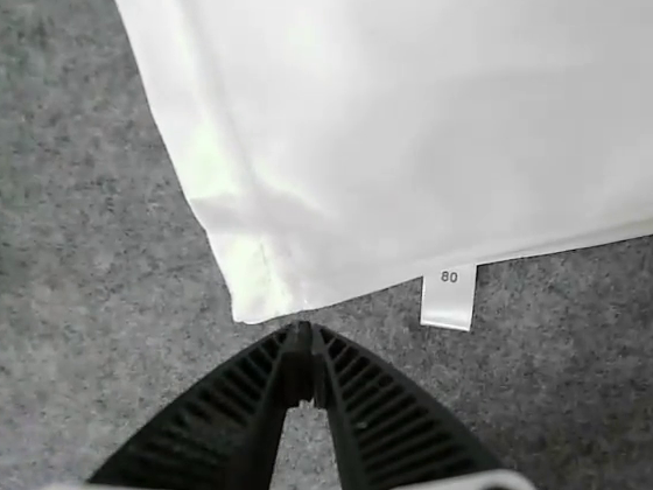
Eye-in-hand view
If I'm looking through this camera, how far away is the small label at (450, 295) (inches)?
~6.2 in.
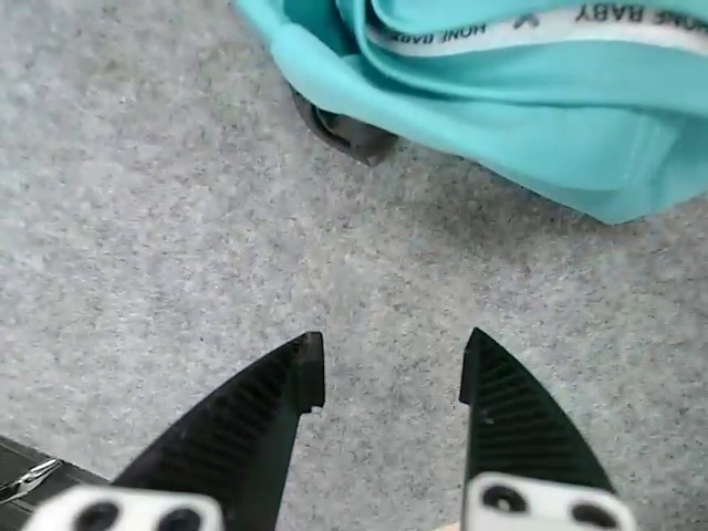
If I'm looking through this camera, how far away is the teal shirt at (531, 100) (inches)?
~4.3 in.
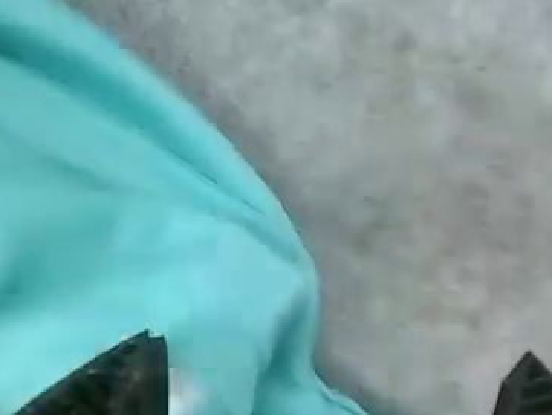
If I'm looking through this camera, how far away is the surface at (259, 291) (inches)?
~7.2 in.
